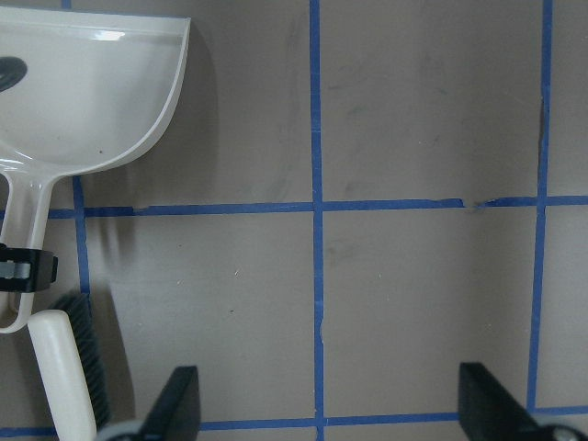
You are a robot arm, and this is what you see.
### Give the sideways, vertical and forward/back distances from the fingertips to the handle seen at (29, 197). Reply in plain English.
To get to the handle seen at (29, 197): 9.7 in to the left, 2.3 in up and 8.6 in forward.

